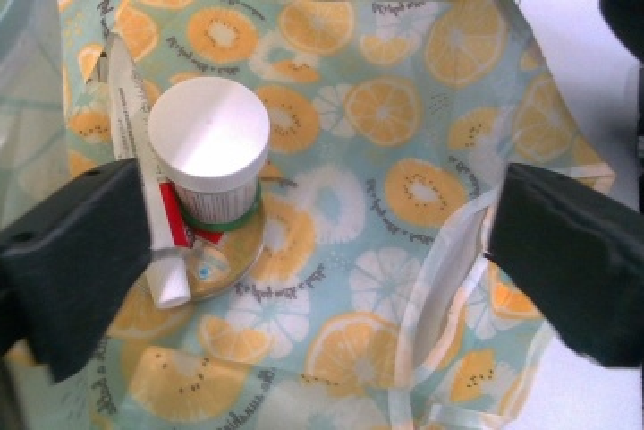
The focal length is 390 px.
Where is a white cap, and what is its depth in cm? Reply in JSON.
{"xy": [165, 273], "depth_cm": 14.3}
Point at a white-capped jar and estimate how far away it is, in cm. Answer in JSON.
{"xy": [208, 119], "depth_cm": 13.8}
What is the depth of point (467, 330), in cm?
18.7
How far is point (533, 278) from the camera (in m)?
0.079
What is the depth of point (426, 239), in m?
0.210
